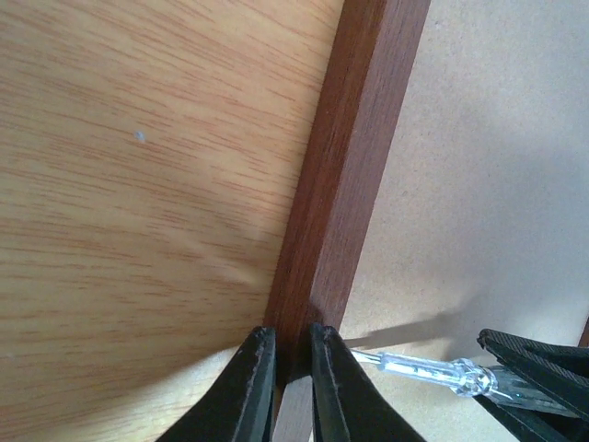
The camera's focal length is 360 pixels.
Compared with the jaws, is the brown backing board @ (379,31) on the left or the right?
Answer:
From what I can see, right.
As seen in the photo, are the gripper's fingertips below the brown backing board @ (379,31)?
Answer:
Yes.
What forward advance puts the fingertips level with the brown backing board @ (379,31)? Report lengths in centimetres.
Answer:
It's 2.6 centimetres.
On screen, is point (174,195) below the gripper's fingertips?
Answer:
No.
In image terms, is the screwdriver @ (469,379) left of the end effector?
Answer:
No
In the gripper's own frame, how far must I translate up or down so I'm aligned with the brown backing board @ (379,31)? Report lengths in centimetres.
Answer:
Shift 7.5 centimetres up.
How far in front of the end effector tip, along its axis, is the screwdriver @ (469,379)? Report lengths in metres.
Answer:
About 0.020 metres.
